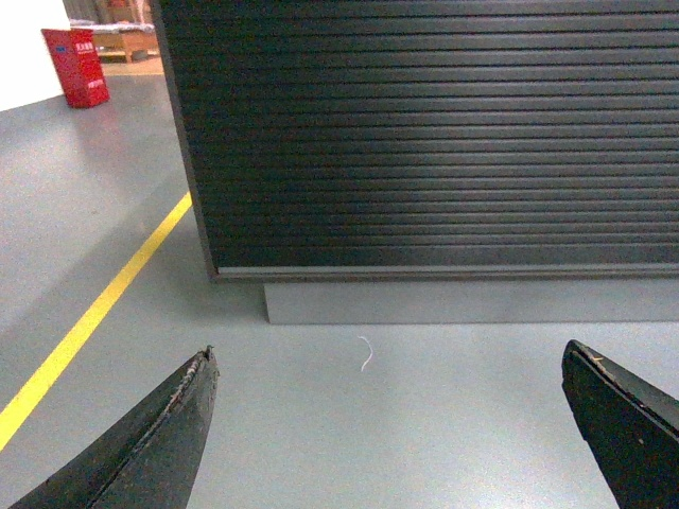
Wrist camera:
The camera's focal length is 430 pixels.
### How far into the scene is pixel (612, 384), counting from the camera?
It's roughly 8 cm from the lens.

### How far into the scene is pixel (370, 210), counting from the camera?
It's roughly 78 cm from the lens.

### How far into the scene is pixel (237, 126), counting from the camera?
It's roughly 71 cm from the lens.

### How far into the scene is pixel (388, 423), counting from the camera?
It's roughly 75 cm from the lens.

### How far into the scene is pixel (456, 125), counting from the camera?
It's roughly 70 cm from the lens.

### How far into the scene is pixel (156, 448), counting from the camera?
It's roughly 7 cm from the lens.

